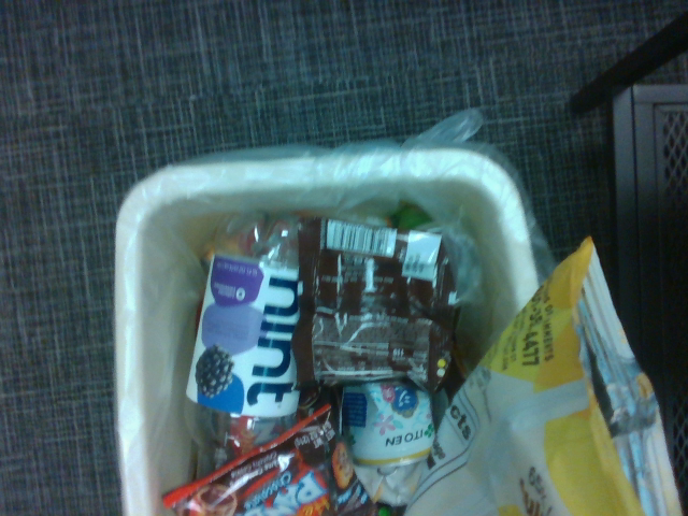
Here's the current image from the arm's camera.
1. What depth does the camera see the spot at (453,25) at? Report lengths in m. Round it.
Roughly 0.34 meters from the viewpoint.
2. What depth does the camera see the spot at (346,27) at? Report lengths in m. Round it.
Roughly 0.35 meters from the viewpoint.
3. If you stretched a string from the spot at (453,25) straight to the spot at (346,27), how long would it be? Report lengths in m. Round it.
It comes to 0.06 meters.
